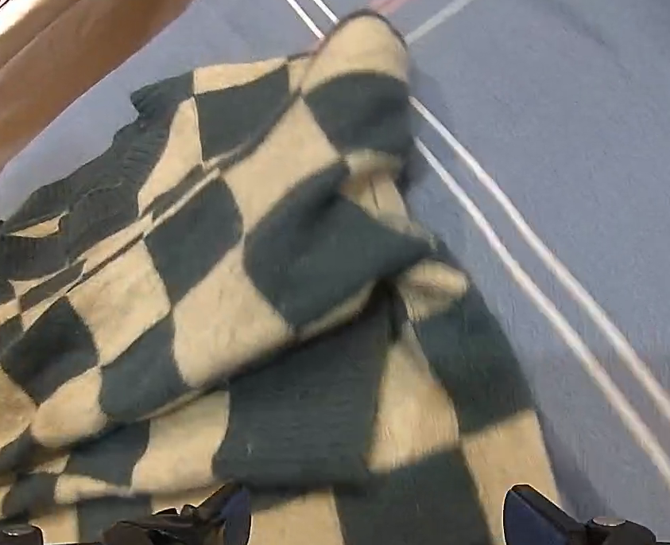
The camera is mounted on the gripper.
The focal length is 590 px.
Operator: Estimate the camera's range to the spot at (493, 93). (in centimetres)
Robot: 26.2 cm
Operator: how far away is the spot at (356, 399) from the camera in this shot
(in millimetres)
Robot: 216 mm
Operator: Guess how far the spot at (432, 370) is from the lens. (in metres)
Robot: 0.207 m
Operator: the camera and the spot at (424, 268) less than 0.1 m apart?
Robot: no
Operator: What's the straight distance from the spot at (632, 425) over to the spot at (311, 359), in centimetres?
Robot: 12.2 cm
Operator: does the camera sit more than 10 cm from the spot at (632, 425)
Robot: yes
